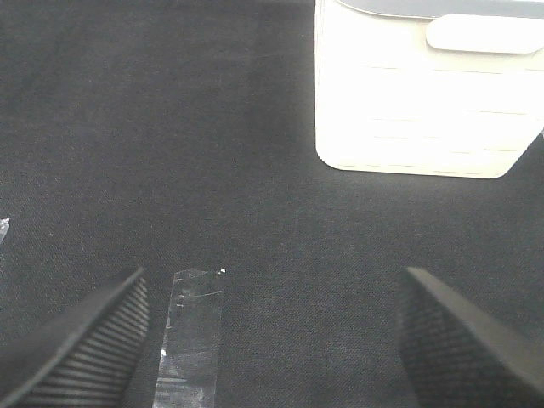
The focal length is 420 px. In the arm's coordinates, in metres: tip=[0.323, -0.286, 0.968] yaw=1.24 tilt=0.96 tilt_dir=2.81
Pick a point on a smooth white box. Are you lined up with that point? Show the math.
Smooth white box: at (408, 110)
Where the gripper would land, going straight down: below the image
Offset right in the image ≈ 0.131 m
Offset up in the image ≈ 0.236 m
Image right, in the arm's axes = (cos(yaw), sin(yaw)) = (cos(1.24), sin(1.24)) = (0.325, 0.946)
Image up, in the arm's axes = (-sin(yaw), cos(yaw)) = (-0.946, 0.325)
Move = offset right × image right + offset up × image up = 0.131 × (0.325, 0.946) + 0.236 × (-0.946, 0.325) = (-0.181, 0.201) m
Target = tip + move = (0.323, -0.286) + (-0.181, 0.201) = (0.142, -0.085) m
Distance to move = √((-0.181)² + 0.201²) = 0.270 m
Lined up (within 0.02 m)? 0.270 ≥ 0.02, so no
